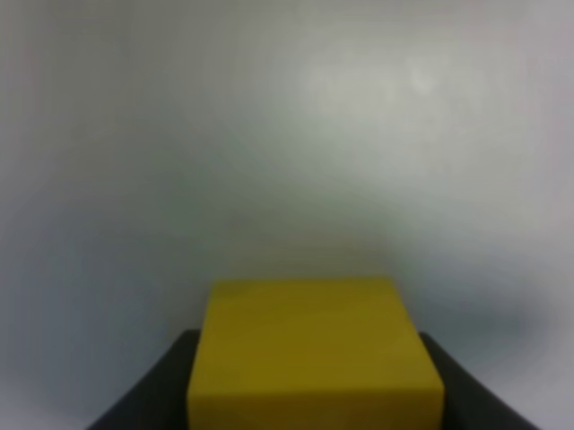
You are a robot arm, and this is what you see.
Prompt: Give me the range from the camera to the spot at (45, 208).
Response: Roughly 12.1 centimetres from the viewpoint.

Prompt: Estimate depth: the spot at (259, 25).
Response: Close to 10.8 centimetres.

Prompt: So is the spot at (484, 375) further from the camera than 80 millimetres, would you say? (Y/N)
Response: Y

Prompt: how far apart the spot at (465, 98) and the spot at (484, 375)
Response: Around 7.4 centimetres.

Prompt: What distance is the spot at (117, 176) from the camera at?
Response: Roughly 11.9 centimetres from the viewpoint.

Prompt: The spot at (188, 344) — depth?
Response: Its depth is about 11.0 centimetres.

